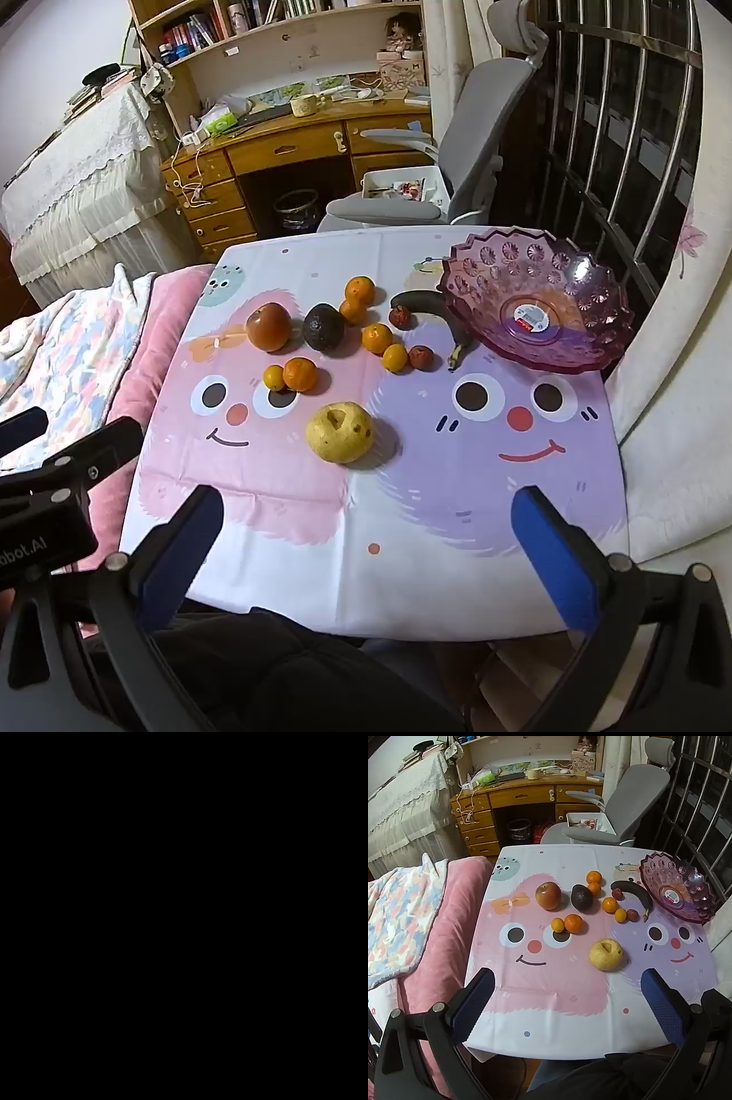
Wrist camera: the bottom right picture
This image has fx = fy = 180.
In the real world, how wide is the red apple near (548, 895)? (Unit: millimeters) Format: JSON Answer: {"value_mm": 64}
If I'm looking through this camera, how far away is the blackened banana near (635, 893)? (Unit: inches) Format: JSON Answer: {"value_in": 19.0}
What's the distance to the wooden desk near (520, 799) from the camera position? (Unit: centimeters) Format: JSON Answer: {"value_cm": 103.2}
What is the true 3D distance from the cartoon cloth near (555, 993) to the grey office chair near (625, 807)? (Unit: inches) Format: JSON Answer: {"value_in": 33.3}
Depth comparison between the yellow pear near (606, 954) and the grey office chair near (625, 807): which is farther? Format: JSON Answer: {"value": "grey office chair"}
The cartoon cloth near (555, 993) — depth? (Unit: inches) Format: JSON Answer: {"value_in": 13.9}
